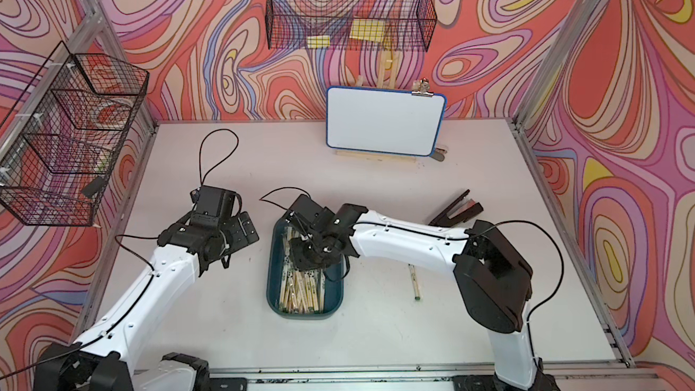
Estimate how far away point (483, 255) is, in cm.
55.8
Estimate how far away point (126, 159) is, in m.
1.139
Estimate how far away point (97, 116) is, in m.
0.876
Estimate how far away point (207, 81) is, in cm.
115.0
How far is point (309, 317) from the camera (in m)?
0.828
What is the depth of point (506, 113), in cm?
125.8
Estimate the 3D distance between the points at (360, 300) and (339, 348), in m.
0.111
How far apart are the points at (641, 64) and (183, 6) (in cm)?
103.3
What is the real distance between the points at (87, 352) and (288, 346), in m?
0.493
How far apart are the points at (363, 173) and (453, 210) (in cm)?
26.2
